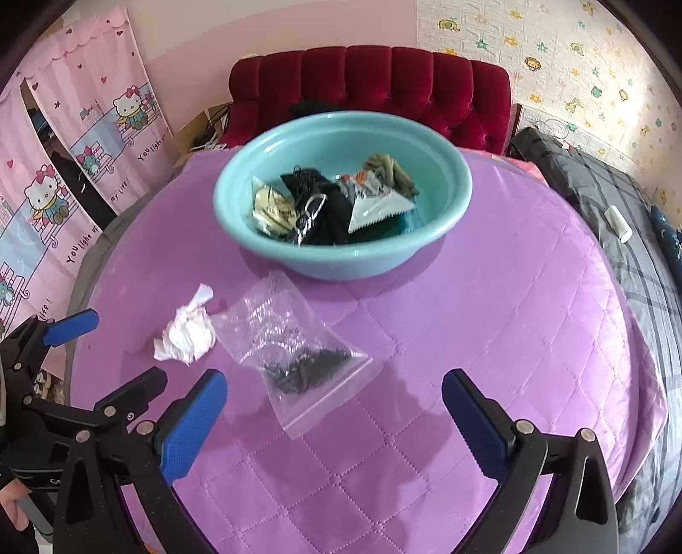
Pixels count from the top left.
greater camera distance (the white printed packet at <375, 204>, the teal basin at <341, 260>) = white printed packet
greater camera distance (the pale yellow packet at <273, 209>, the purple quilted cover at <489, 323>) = pale yellow packet
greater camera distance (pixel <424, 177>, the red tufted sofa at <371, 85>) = red tufted sofa at <371, 85>
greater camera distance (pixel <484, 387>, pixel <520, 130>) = pixel <520, 130>
